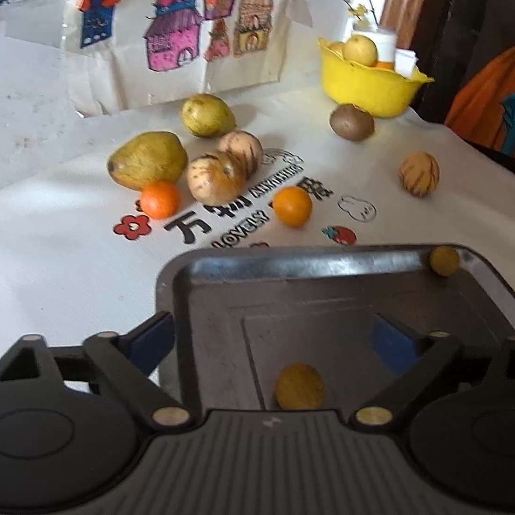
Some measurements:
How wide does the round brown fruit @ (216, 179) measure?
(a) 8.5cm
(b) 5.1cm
b
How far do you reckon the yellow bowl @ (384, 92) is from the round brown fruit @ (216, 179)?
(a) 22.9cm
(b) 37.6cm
b
